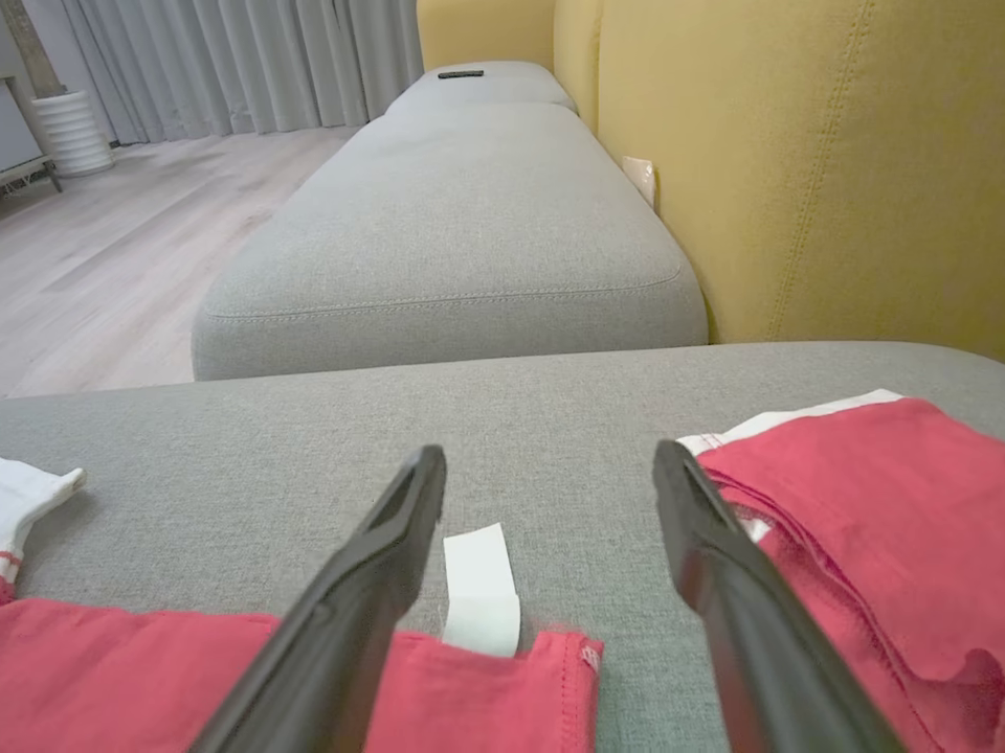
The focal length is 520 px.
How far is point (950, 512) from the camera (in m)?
0.174
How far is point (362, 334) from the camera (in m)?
0.515
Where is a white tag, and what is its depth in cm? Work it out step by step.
Position in the image: (481, 586)
Edges: (447, 589), (515, 589)
Span in the image = 515 - 447 = 68 px
Actual span ≈ 2.7 cm
Depth = focal length * actual span / span in the image = 520 * 2.7 / 68 = 20.6 cm
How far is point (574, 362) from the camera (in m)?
0.362
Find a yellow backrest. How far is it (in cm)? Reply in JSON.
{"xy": [866, 158], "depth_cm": 39.6}
